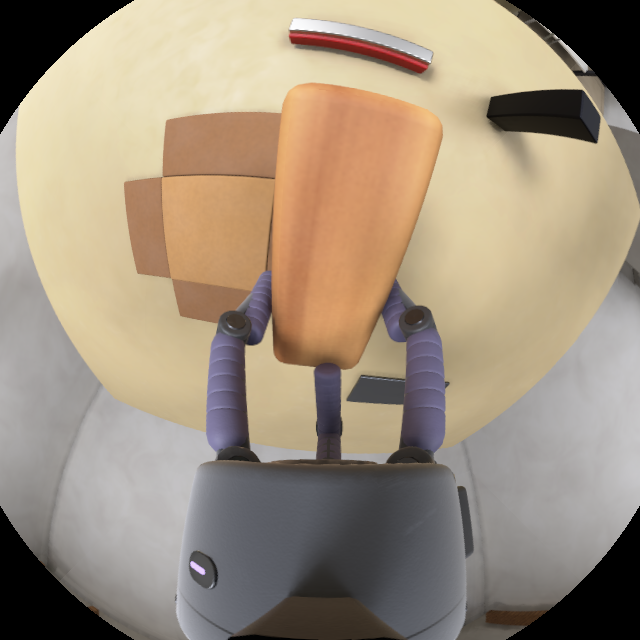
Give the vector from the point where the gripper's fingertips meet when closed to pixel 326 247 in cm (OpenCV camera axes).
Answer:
(-0.2, -2.0, -5.9)

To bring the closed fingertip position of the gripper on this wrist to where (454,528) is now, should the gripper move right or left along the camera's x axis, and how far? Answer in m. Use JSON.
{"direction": "right", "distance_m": 0.024}

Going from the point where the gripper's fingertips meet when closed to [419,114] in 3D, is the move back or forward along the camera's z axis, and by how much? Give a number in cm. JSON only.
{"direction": "back", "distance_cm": 9.1}

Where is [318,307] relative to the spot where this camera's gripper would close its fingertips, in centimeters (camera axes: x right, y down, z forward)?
(-0.5, -0.1, -4.0)

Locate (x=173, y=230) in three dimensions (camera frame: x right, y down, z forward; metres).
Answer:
(-0.151, -0.092, 0.183)

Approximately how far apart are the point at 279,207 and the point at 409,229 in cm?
4.3

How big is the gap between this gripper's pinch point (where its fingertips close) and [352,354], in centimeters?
3.1

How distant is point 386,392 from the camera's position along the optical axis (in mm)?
359

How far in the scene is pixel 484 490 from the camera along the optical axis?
1.304 meters

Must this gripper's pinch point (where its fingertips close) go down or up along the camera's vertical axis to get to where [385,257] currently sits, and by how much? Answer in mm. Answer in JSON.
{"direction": "up", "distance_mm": 18}

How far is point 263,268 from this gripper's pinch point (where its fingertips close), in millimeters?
115

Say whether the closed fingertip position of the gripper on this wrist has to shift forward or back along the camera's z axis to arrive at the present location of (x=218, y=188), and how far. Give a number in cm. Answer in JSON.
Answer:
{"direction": "forward", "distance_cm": 3.0}

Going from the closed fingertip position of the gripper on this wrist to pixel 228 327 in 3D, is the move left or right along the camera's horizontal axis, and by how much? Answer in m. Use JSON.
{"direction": "left", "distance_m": 0.039}

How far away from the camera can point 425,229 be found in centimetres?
18.7

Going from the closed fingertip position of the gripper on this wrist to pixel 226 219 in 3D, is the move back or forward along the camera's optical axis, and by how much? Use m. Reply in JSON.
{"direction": "forward", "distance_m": 0.050}

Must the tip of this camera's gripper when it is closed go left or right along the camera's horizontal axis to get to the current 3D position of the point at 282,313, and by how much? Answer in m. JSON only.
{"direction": "left", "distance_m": 0.020}

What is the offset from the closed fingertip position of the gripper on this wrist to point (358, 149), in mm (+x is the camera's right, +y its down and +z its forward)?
(6, -43, -82)

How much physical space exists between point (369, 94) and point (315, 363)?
0.388 ft

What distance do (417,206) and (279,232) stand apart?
0.046m

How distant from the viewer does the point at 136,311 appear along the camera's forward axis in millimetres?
262
